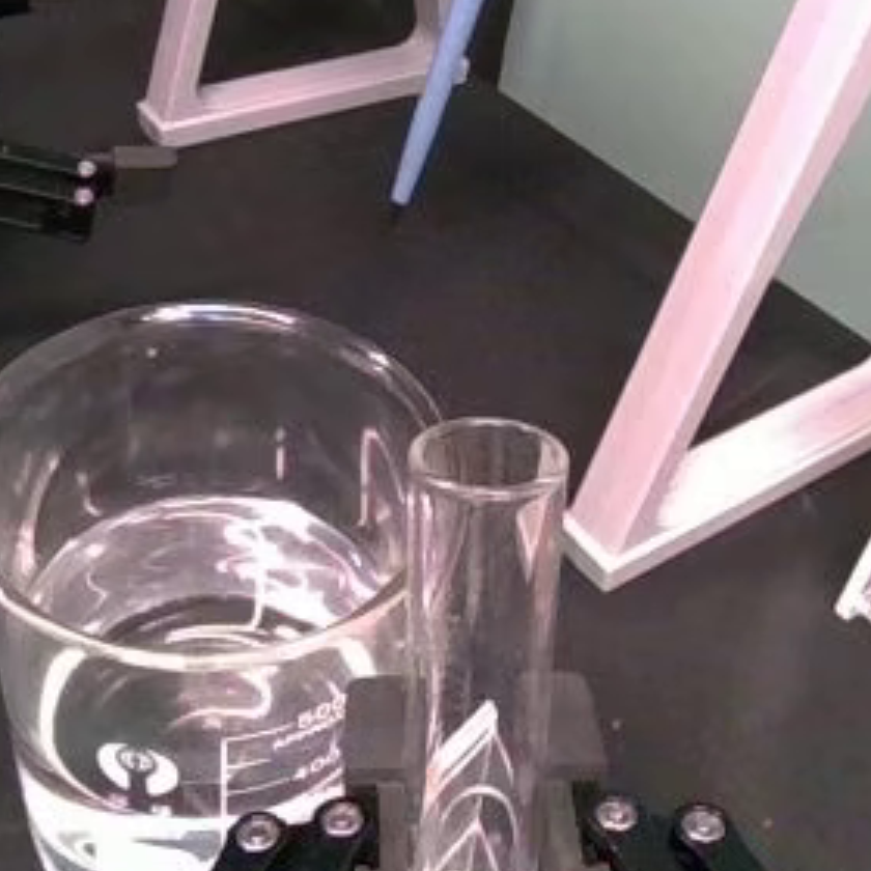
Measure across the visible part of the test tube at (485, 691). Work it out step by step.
Real span ≈ 1.5 cm
Endpoints: (412, 689), (545, 693)
Span in pixels = √((545 - 412)² + (693 - 689)²) = 133 px
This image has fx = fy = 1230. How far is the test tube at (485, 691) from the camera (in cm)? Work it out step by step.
Distance from the camera = focal length · real span / span in pixels = 1230 · 1.5 / 133 = 13.9 cm
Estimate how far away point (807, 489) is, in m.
0.41
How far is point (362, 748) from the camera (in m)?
0.15
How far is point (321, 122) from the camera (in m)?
0.57
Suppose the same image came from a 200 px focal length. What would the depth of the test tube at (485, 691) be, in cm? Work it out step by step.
Distance from the camera = focal length · real span / span in pixels = 200 · 1.5 / 133 = 2.3 cm
